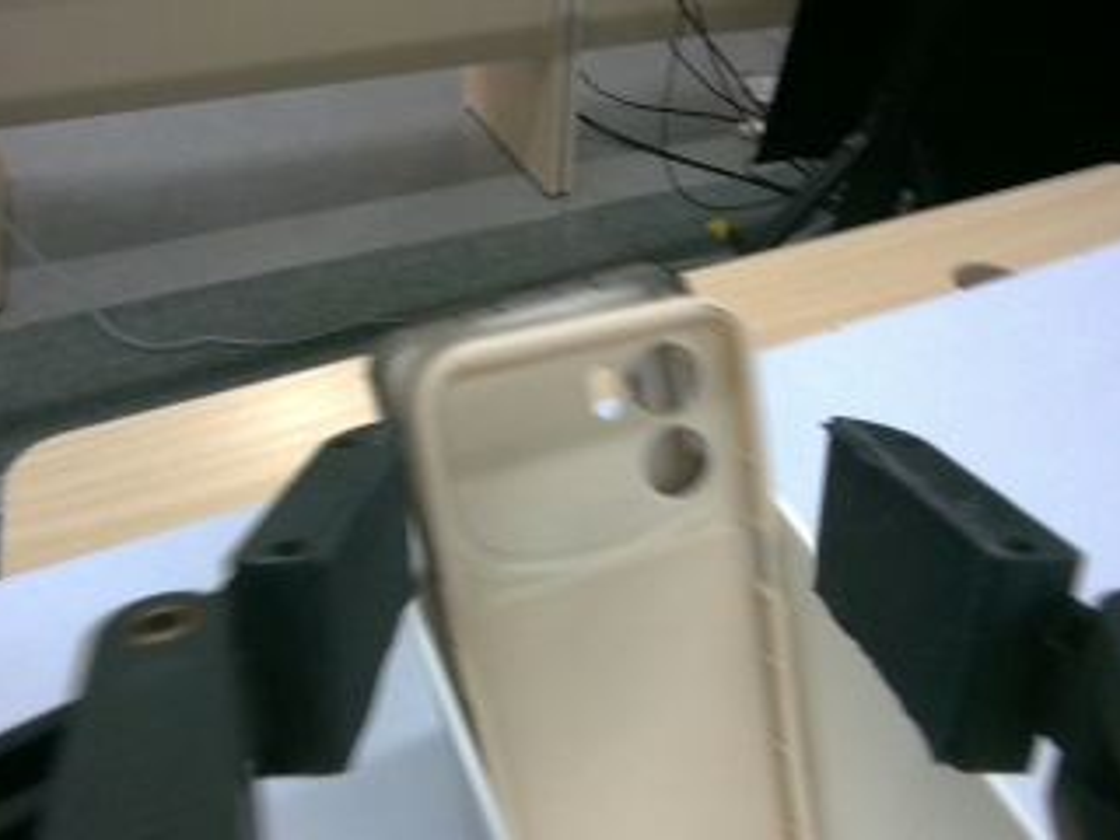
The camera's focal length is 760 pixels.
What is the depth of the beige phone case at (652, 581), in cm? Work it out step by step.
True size ≈ 8.4 cm
Opposite edges: (439, 617), (774, 561)
Size in the image = √((774 − 439)² + (617 − 561)²) = 340 px
Distance = focal length × true size / size in the image = 760 × 8.4 / 340 = 18.8 cm
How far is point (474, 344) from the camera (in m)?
0.163
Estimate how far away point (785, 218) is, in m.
1.488
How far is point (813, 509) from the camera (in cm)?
32.0
